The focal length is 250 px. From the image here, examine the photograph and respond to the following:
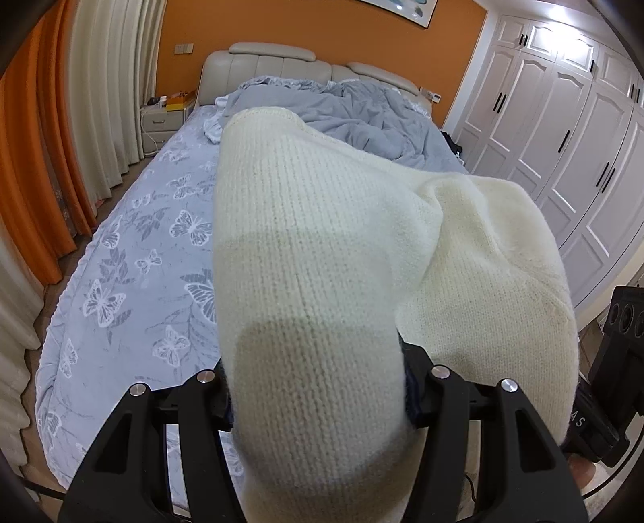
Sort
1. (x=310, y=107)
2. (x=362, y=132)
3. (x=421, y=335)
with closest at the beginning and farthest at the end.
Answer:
1. (x=421, y=335)
2. (x=362, y=132)
3. (x=310, y=107)

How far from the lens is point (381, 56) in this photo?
147.5 centimetres

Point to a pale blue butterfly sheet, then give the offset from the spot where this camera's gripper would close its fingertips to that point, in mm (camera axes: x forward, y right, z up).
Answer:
(142, 264), offset (303, -384, 29)

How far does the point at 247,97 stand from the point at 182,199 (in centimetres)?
84.5

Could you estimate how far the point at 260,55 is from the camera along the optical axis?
4.055ft

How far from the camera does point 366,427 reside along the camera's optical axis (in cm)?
6.1

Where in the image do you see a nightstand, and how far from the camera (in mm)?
[159, 120], 1271 mm

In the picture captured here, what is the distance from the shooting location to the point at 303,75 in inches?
53.18

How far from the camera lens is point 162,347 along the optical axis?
13.31 inches

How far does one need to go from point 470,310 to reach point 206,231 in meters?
0.567

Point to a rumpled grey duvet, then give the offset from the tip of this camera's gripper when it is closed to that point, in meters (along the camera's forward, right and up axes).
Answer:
(361, 112), offset (1.193, 0.250, 0.961)

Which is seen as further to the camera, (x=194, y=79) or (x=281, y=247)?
(x=194, y=79)

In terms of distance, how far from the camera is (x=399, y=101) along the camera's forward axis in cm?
144.5

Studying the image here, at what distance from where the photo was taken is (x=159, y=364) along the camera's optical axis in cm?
31.8

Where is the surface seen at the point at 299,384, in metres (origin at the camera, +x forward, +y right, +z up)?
(0.063, -0.006, -0.034)

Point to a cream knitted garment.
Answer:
(313, 241)

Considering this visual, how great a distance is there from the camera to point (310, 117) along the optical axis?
1.075m

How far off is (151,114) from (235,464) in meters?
1.978

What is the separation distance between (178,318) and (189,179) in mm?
492

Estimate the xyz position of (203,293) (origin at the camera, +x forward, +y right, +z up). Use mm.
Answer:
(434, -226, -62)

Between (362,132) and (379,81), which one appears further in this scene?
(379,81)
